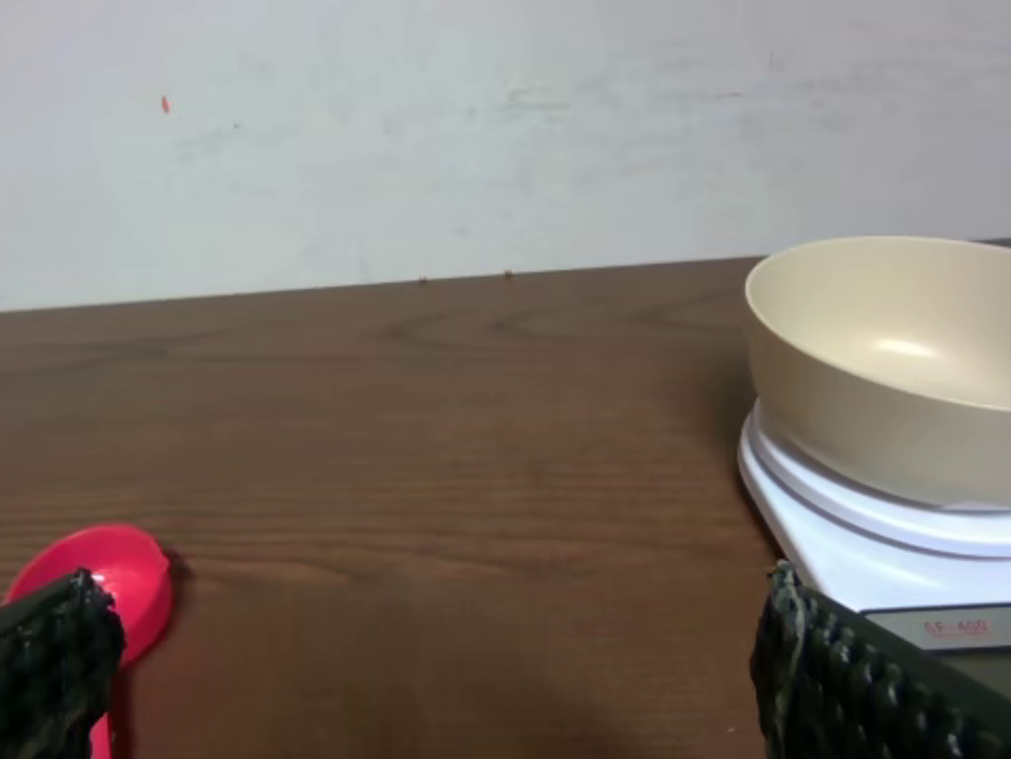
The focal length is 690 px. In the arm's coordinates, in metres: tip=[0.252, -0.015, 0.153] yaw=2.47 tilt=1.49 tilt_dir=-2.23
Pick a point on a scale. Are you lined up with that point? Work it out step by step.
Scale: pixel (980, 580)
Going straight down, the gripper lands: below the image
Error right in the image ≈ 0.200 m
Error up in the image ≈ 0.124 m
Image right, in the arm's axes = (cos(yaw), sin(yaw)) = (cos(2.47), sin(2.47)) = (-0.783, 0.622)
Image up, in the arm's axes = (-sin(yaw), cos(yaw)) = (-0.622, -0.783)
Move = error right × image right + error up × image up = 0.200 × (-0.783, 0.622) + 0.124 × (-0.622, -0.783) = (-0.234, 0.027) m
Target = tip + move = (0.252, -0.015) + (-0.234, 0.027) = (0.018, 0.012) m
Length of the move = √((-0.234)² + 0.027²) = 0.236 m
Lined up (within 0.02 m)? 0.236 ≥ 0.02, so no
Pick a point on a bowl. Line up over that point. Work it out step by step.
Bowl: pixel (929, 340)
Going straight down, the gripper lands: below the image
Error right in the image ≈ 0.252 m
Error up in the image ≈ 0.259 m
Image right, in the arm's axes = (cos(yaw), sin(yaw)) = (cos(2.47), sin(2.47)) = (-0.783, 0.622)
Image up, in the arm's axes = (-sin(yaw), cos(yaw)) = (-0.622, -0.783)
Move = error right × image right + error up × image up = 0.252 × (-0.783, 0.622) + 0.259 × (-0.622, -0.783) = (-0.358, -0.046) m
Target = tip + move = (0.252, -0.015) + (-0.358, -0.046) = (-0.106, -0.061) m
Length of the move = √((-0.358)² + (-0.046)²) = 0.361 m
Lined up before the move (within 0.02 m)? 0.361 ≥ 0.02, so no
